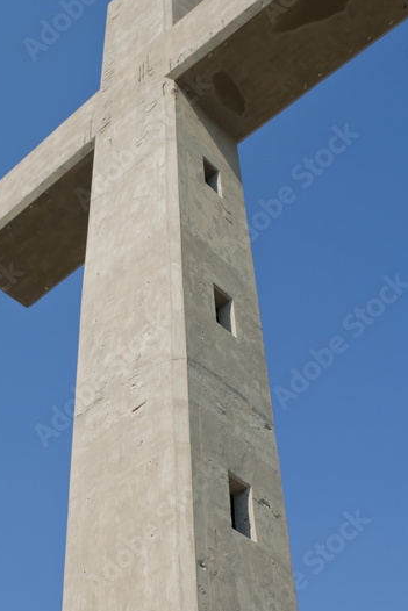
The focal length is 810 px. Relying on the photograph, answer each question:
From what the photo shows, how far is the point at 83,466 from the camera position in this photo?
8009mm

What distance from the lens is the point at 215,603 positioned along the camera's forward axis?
628cm

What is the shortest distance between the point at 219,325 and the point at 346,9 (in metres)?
5.21

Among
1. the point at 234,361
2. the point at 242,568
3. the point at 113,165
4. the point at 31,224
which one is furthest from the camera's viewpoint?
the point at 31,224

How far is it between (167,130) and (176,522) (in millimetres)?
5434

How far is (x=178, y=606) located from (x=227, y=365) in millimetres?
2897

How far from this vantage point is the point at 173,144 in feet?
33.0

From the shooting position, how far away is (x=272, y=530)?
24.9ft

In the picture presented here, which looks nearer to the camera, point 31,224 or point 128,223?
point 128,223

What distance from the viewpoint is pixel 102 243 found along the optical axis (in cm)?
990

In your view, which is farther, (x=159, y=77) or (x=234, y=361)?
(x=159, y=77)

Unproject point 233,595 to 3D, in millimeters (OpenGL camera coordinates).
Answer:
(240, -2399, -6548)

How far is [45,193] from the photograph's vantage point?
12718 millimetres

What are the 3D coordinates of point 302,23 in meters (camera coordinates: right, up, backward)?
(1.33, 3.77, -11.37)

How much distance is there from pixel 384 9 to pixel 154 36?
3215 mm

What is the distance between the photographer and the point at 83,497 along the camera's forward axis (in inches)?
304

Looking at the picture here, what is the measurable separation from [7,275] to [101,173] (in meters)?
3.57

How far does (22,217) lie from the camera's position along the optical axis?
42.5 feet

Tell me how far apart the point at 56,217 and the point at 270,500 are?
22.6ft

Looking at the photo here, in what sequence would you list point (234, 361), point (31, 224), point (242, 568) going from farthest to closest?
point (31, 224) > point (234, 361) > point (242, 568)

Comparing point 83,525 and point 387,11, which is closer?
point 83,525

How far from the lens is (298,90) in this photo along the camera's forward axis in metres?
12.0

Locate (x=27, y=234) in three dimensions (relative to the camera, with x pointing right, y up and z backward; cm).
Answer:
(-283, 113, -1321)
